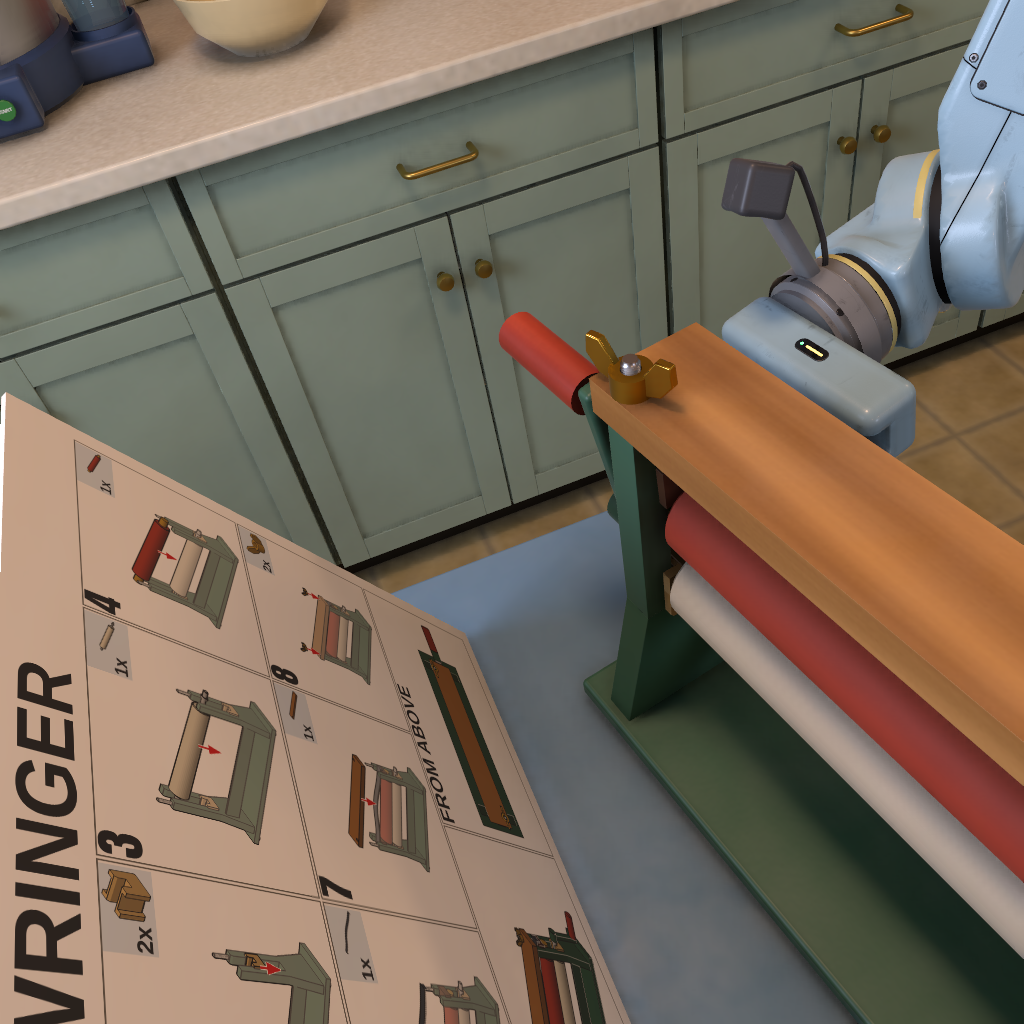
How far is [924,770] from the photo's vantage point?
331 mm

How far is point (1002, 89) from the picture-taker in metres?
0.450

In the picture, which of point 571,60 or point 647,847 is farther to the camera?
point 571,60

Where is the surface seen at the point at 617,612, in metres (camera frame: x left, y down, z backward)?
(-0.066, 0.063, -0.604)

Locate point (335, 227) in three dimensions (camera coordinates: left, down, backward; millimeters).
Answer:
(241, -388, -1319)

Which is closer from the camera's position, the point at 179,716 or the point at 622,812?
the point at 179,716

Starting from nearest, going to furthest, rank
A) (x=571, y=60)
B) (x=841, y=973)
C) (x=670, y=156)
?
(x=841, y=973), (x=571, y=60), (x=670, y=156)

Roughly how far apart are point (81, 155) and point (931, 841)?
1.201 metres

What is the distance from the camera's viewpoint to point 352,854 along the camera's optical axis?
36.6 centimetres

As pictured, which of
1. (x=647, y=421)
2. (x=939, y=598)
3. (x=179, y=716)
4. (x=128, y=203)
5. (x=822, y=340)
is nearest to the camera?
(x=939, y=598)

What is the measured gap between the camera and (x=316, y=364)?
4.772 ft

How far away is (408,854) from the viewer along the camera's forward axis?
39.4 cm

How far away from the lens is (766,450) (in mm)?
355

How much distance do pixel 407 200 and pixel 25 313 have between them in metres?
0.522

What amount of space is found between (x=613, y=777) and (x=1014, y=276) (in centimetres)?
33.8

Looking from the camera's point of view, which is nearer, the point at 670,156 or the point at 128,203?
the point at 128,203

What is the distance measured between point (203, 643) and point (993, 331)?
6.792ft

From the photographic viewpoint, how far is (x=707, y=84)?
1.378 meters

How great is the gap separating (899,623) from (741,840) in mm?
222

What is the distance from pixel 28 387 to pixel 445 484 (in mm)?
676

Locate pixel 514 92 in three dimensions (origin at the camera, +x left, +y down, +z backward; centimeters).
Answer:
(-0.3, -55.8, -128.8)

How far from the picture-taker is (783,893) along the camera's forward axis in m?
0.456

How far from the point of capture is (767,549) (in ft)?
1.106
